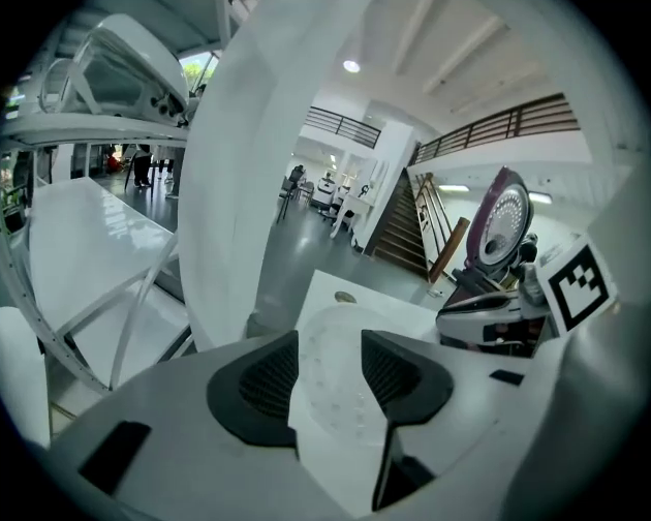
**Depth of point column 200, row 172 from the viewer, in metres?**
0.283 metres.

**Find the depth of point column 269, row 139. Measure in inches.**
12.1 inches.

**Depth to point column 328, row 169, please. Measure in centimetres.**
498.1 centimetres.

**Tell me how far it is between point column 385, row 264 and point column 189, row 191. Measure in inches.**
99.5 inches.

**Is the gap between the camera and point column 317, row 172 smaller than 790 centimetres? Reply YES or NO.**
YES.

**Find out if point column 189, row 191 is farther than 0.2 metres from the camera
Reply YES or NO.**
YES.

